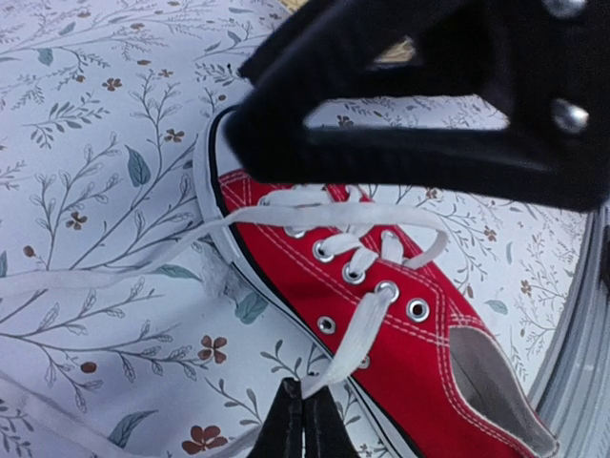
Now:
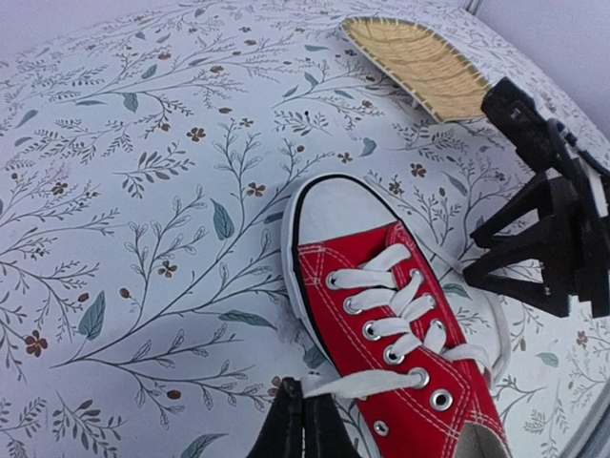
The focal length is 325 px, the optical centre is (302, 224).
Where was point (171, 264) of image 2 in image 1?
[80, 215]
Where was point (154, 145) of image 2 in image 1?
[67, 96]
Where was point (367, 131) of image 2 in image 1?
hidden
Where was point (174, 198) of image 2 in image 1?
[86, 147]
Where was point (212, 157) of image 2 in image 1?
[128, 106]
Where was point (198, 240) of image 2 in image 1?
[111, 188]
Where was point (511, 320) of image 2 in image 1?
[454, 267]
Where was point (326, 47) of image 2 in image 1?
[250, 10]
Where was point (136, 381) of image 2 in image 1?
[45, 354]
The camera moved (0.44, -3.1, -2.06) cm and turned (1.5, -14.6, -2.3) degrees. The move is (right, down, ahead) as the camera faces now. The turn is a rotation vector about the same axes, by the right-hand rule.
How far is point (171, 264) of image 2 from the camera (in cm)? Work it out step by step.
Match in image 1: (80, 215)
Lens distortion: too large to triangulate
Depth by eye ≈ 20.0 cm
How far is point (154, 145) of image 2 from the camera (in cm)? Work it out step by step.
Match in image 1: (67, 96)
Lens distortion: too large to triangulate
Depth by eye ≈ 25.0 cm
